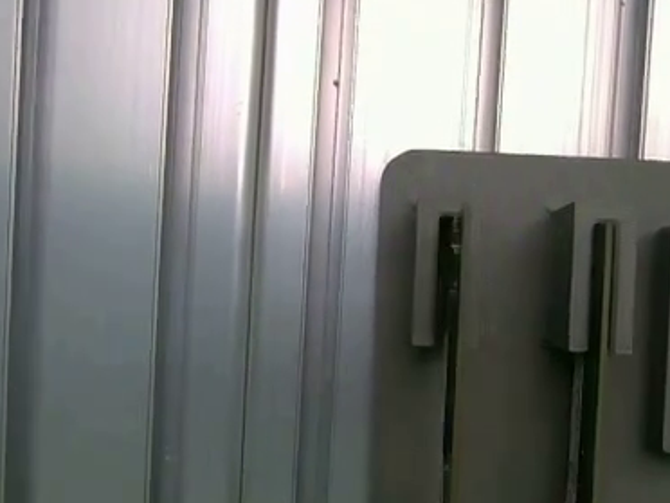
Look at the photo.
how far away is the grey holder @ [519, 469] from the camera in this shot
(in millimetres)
178 mm
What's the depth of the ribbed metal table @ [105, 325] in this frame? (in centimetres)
19.7 cm
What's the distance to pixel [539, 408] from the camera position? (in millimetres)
179 mm
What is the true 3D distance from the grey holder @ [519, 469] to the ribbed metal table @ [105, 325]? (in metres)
0.117 m
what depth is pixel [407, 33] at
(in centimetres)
19.6 cm
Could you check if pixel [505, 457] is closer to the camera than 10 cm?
no
